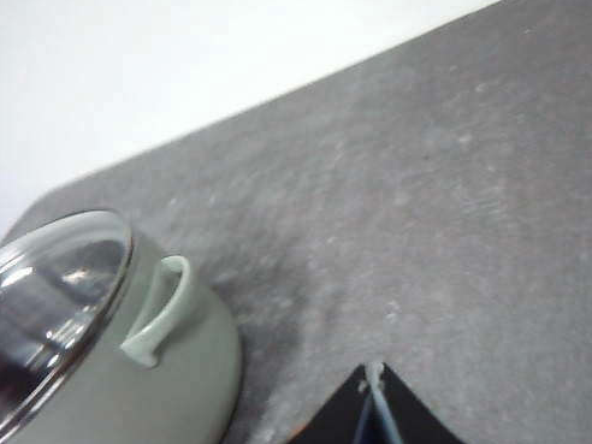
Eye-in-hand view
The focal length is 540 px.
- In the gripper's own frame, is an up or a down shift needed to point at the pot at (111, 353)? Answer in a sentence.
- In the gripper's own frame, the vertical direction toward the pot at (111, 353) is down.
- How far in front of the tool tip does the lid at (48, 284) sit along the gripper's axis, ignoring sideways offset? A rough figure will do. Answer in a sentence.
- The axial distance from the jaws to the lid at (48, 284) is 0.28 m.
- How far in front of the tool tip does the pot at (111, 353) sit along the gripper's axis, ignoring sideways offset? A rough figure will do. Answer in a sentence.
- The axial distance from the jaws to the pot at (111, 353) is 0.16 m.
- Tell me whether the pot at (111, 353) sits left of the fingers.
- yep
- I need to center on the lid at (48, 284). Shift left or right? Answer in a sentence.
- Relative to the gripper, the lid at (48, 284) is on the left.
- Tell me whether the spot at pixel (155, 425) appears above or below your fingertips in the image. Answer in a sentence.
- The spot at pixel (155, 425) appears below the fingertips in the image.
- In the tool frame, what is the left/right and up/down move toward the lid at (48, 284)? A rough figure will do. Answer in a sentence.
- In the end effector's frame, pointing the fingers straight at the lid at (48, 284) calls for a shift of 0.26 m left and 0.09 m down.
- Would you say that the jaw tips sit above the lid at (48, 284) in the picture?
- Nope.
